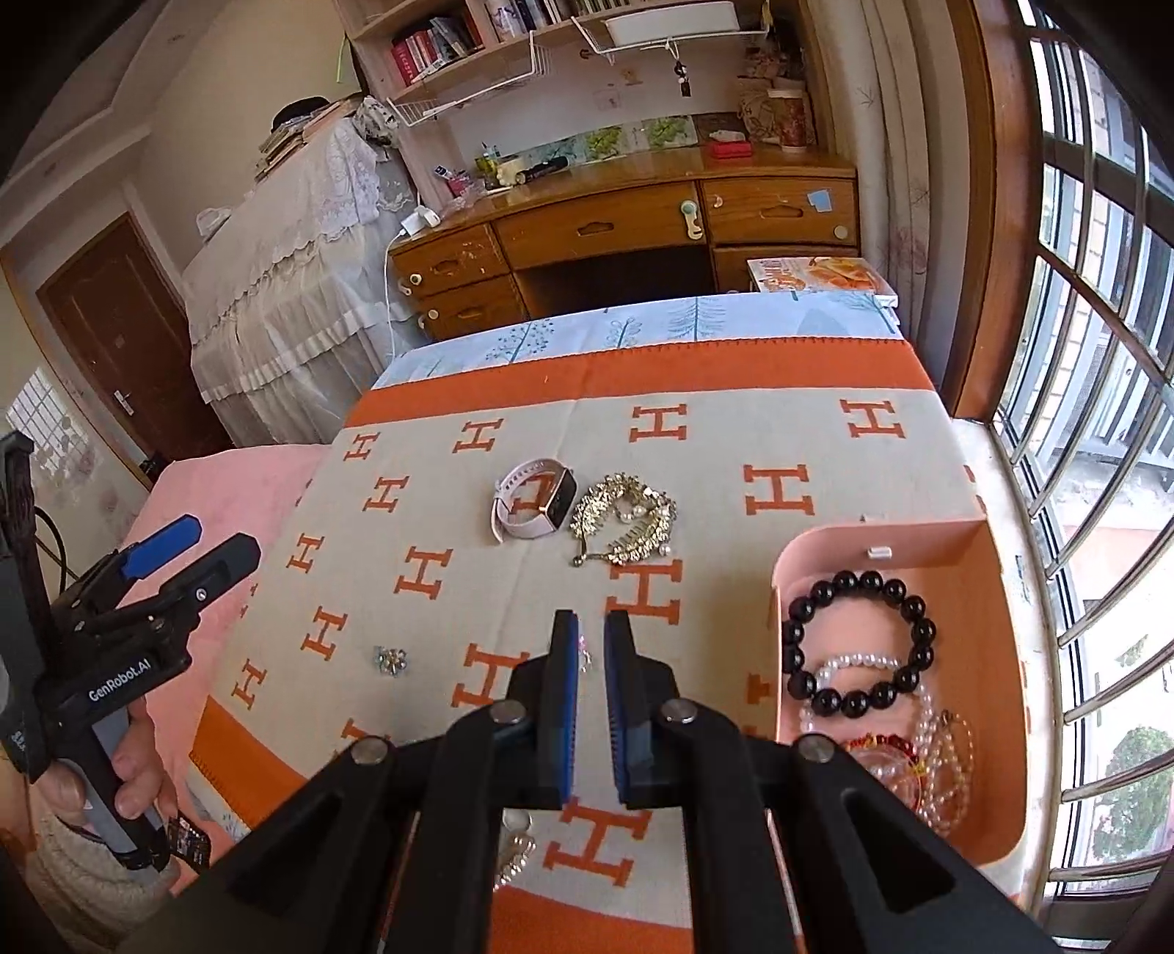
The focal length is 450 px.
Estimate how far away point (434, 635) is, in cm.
29.1
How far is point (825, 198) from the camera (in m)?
0.657
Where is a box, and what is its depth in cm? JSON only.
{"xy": [825, 273], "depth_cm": 63.1}
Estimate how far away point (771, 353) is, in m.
0.372
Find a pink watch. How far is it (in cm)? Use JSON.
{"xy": [544, 518], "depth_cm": 30.5}
